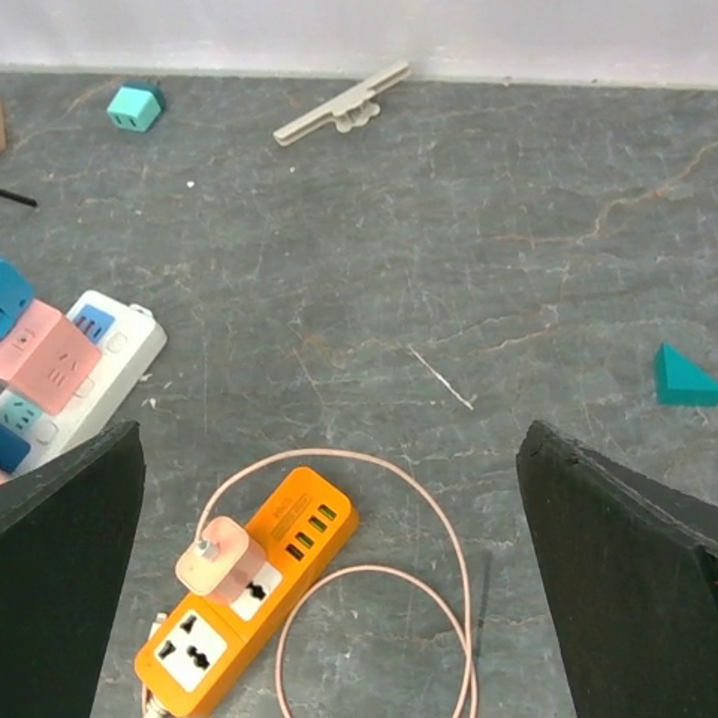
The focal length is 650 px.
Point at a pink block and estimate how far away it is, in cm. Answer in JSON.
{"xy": [44, 359], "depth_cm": 44.3}
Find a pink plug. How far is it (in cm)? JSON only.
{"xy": [220, 564], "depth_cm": 35.7}
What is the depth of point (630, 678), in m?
0.094
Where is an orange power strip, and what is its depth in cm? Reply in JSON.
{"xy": [193, 658], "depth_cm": 37.6}
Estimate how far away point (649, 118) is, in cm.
54.9
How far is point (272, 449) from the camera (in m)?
0.464
